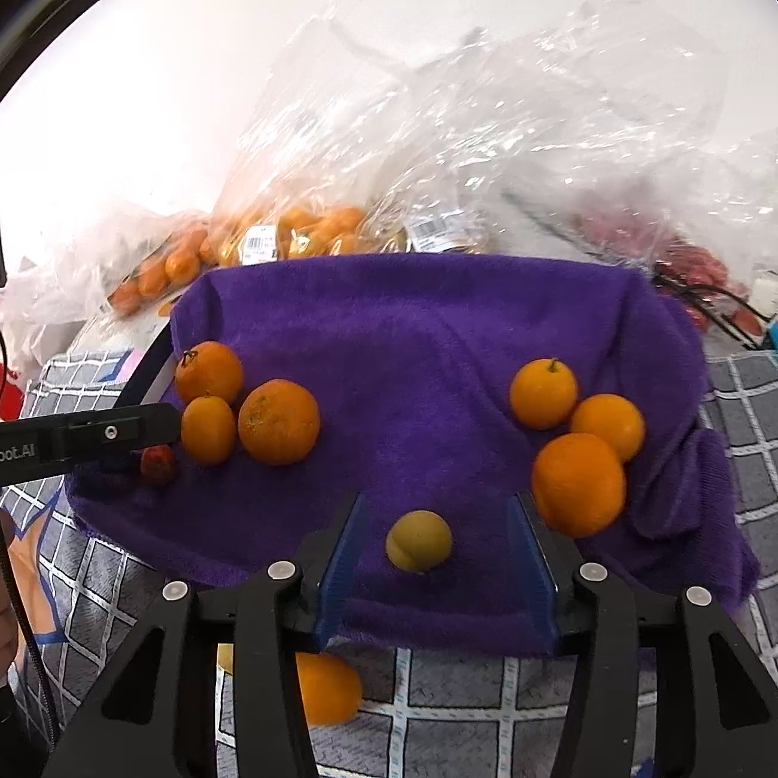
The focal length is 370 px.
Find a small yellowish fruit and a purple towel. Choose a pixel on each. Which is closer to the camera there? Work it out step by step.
Small yellowish fruit: pixel (419, 540), depth ≈ 13.0 cm
Purple towel: pixel (419, 336), depth ≈ 21.8 cm
Compare the depths: 13.0 < 21.8
Closer to the camera: small yellowish fruit
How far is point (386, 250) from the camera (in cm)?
24.7
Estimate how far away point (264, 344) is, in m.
0.227
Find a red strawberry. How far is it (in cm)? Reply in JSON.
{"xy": [158, 464], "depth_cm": 15.7}
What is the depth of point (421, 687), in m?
0.113
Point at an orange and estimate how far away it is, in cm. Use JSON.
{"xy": [326, 689], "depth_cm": 9.4}
